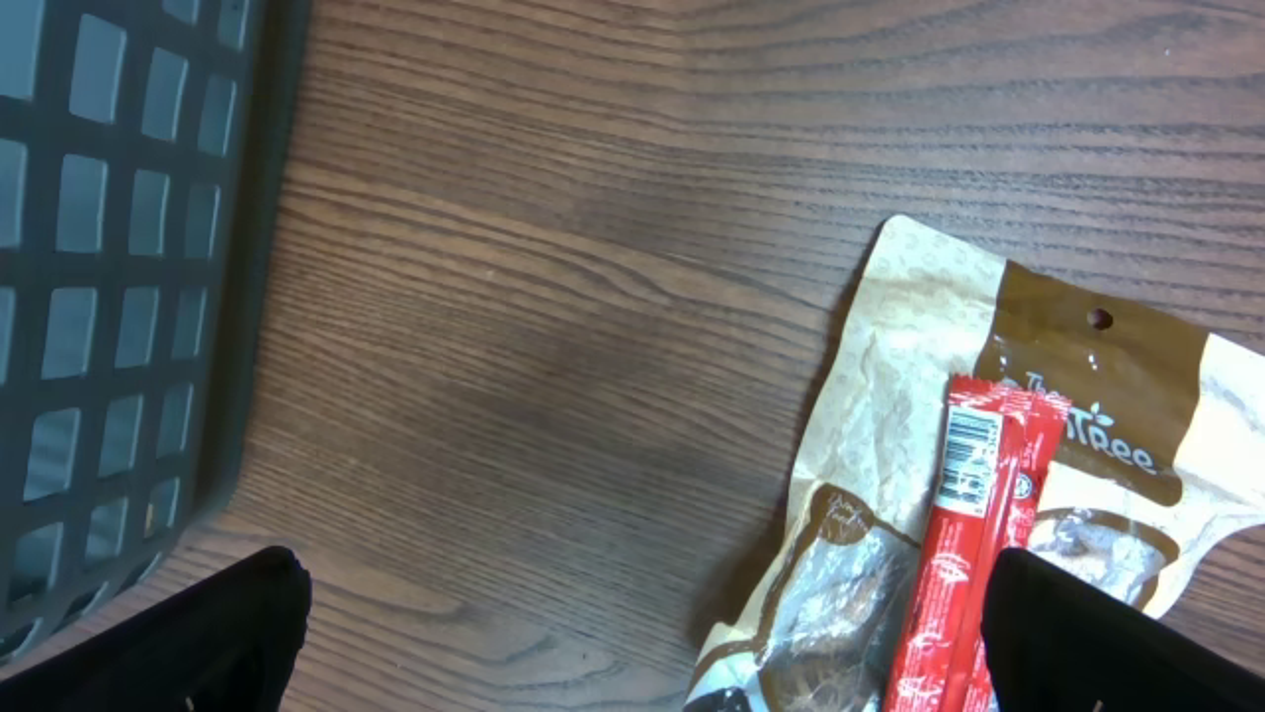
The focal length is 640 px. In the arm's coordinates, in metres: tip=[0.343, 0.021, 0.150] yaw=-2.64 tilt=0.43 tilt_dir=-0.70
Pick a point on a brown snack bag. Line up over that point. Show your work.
Brown snack bag: at (1153, 493)
Where the gripper would land: (699, 422)
Offset right in the image ≈ 0.148 m
Offset up in the image ≈ -0.015 m
Image right, in the arm's axes = (cos(yaw), sin(yaw)) = (cos(-2.64), sin(-2.64)) = (-0.877, -0.481)
Image up, in the arm's axes = (-sin(yaw), cos(yaw)) = (0.481, -0.877)
Move = offset right × image right + offset up × image up = 0.148 × (-0.877, -0.481) + (-0.015) × (0.481, -0.877) = (-0.137, -0.058) m
Goal = tip + move = (0.343, 0.021) + (-0.137, -0.058) = (0.206, -0.037) m
Length of the move = √((-0.137)² + (-0.058)²) = 0.149 m
Already lined up (within 0.02 m)? 0.149 ≥ 0.02, so no
